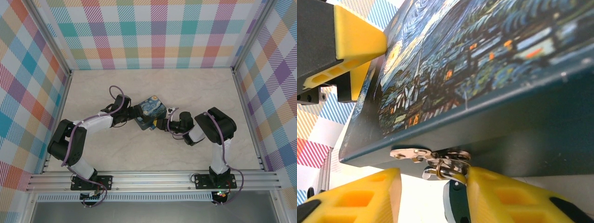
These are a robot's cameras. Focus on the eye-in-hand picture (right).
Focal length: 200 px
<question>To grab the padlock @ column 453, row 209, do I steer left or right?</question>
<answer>right</answer>
